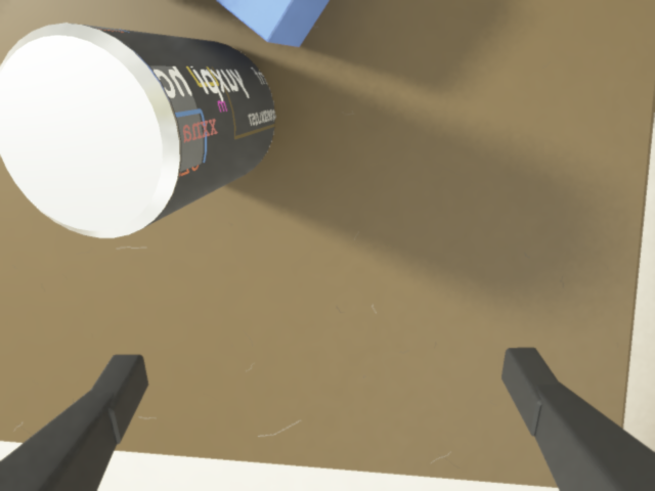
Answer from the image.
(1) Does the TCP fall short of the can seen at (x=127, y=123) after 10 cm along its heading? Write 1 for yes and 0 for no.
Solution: 0
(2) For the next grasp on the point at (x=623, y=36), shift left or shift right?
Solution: Right
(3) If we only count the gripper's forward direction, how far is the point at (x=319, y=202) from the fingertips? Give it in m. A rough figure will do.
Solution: Approx. 0.18 m
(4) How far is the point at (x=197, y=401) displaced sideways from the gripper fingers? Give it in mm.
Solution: 88 mm left
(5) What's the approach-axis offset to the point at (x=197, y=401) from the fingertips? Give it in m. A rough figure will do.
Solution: Approx. 0.19 m
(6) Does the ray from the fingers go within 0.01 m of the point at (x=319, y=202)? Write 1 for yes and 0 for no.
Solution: 0
